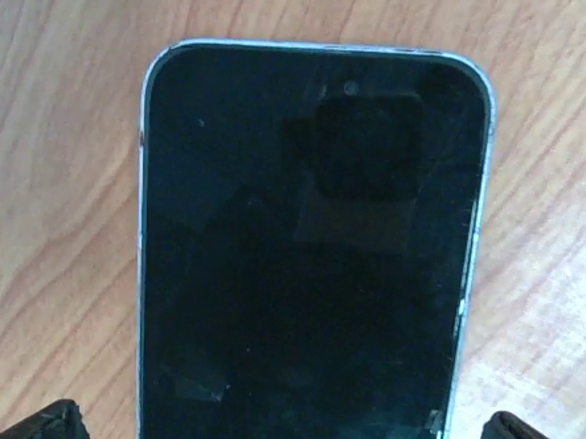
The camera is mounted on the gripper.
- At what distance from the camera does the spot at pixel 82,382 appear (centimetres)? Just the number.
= 12.7
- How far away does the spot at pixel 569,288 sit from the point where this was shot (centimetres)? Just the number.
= 11.5
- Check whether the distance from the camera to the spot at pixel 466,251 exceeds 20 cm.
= no
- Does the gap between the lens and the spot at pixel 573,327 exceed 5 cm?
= yes
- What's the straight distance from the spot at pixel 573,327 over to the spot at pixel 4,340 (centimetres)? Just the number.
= 13.7
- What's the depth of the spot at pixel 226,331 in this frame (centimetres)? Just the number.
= 11.4
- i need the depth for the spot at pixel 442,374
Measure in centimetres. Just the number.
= 11.1
